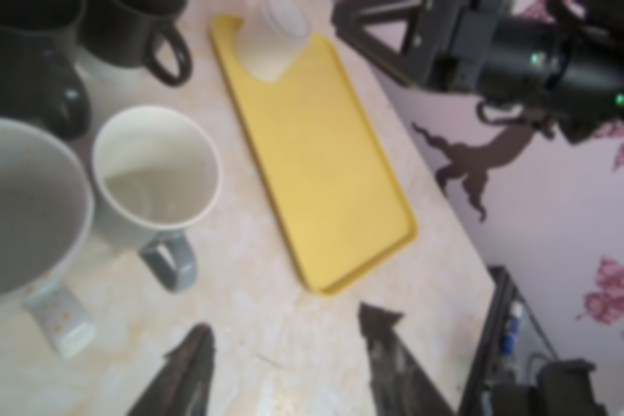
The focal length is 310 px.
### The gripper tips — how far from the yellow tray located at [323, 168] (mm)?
365mm

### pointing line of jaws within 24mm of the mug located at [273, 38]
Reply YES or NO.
NO

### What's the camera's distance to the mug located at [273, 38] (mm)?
394mm

